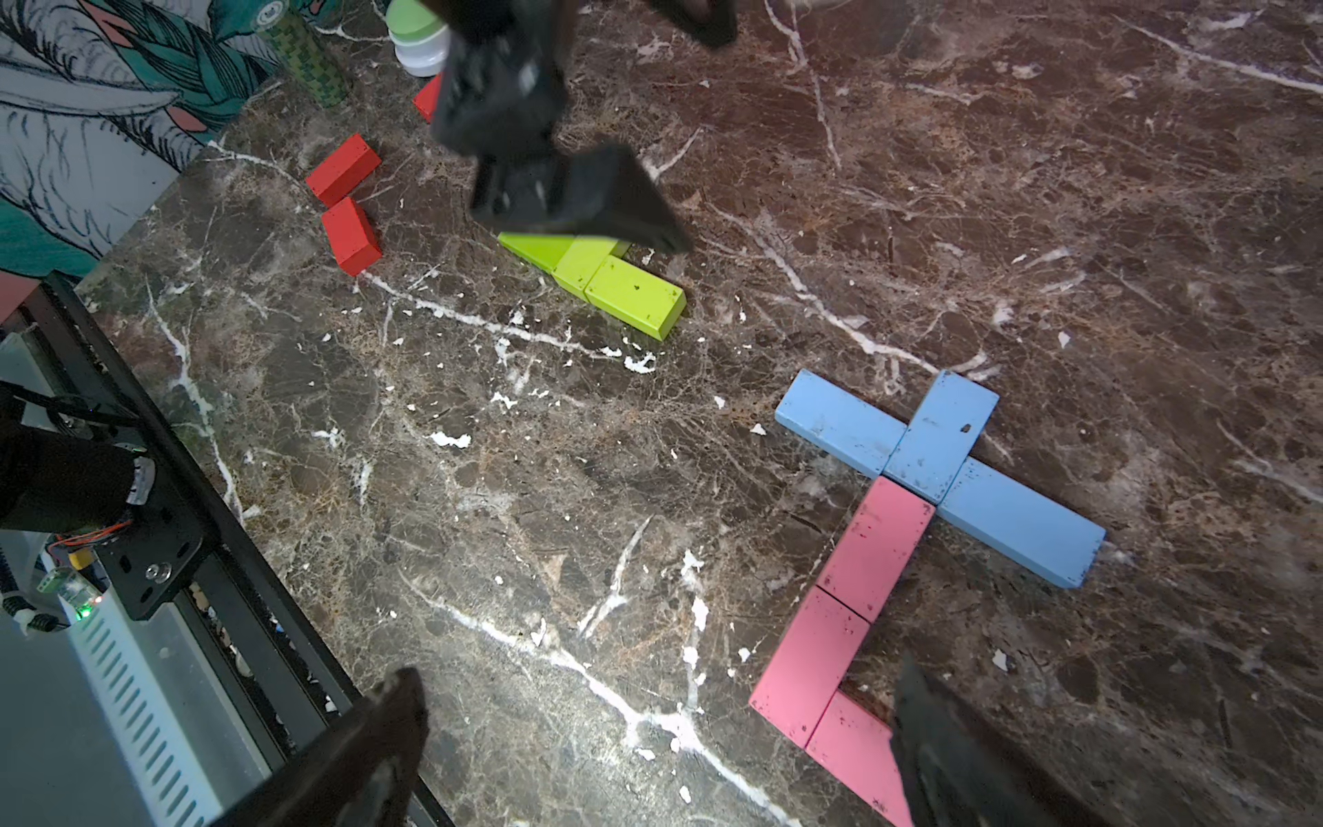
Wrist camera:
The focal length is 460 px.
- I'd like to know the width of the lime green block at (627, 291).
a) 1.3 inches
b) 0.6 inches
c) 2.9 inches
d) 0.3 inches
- a
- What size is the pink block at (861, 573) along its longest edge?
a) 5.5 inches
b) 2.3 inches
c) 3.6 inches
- b
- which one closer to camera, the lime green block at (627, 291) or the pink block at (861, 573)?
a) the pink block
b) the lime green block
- a
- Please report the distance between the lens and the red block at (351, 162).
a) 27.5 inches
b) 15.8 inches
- b
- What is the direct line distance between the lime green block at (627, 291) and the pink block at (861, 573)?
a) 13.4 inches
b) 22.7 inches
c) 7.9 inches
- c
